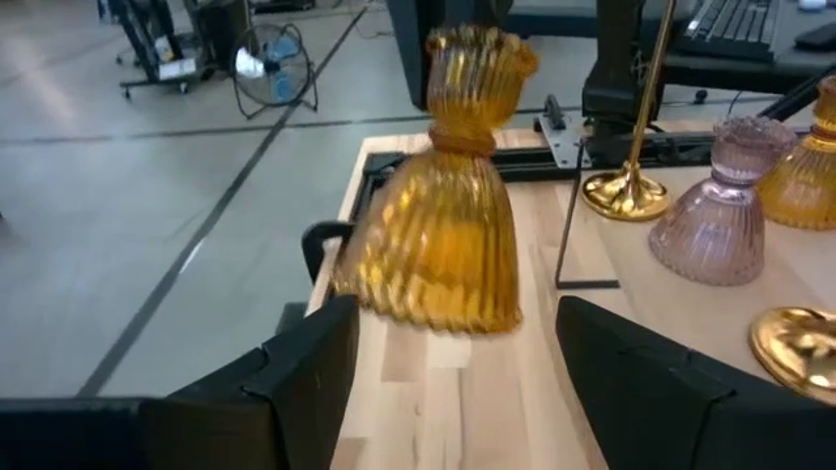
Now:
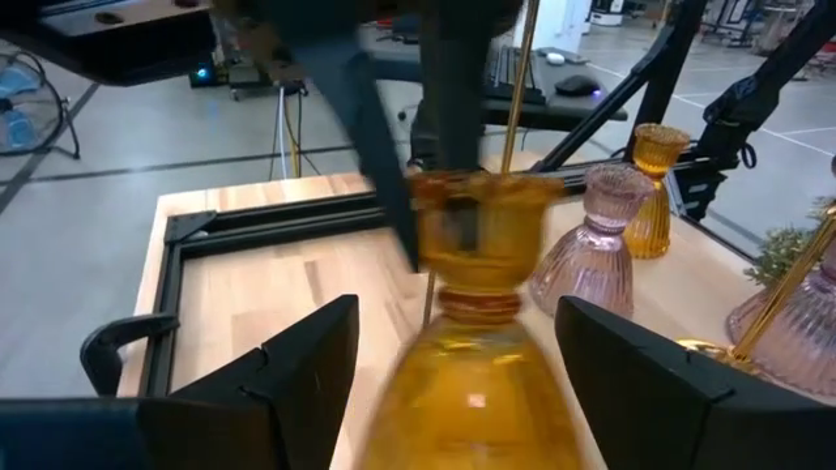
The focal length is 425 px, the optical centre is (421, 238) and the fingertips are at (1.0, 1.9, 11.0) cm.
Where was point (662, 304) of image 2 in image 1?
[800, 273]
